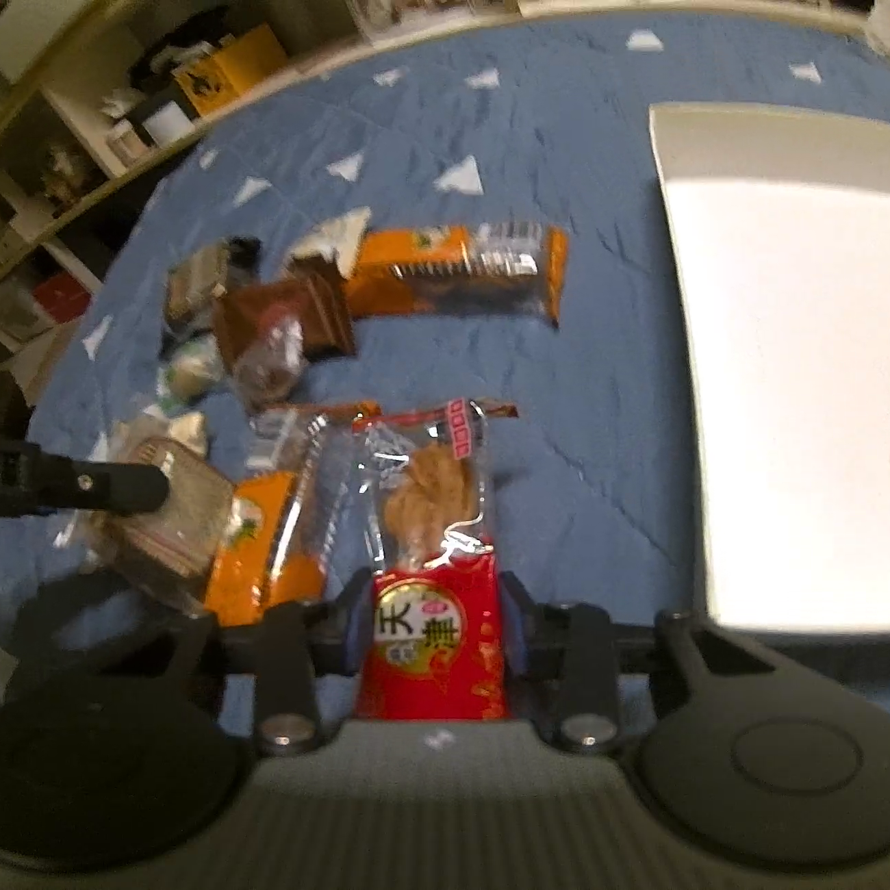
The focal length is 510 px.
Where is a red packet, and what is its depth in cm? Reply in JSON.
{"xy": [437, 653], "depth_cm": 12.5}
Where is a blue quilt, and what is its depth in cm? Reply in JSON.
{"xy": [520, 122], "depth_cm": 31.0}
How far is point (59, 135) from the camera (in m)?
0.628
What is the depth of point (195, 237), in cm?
37.4
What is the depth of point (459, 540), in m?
0.140
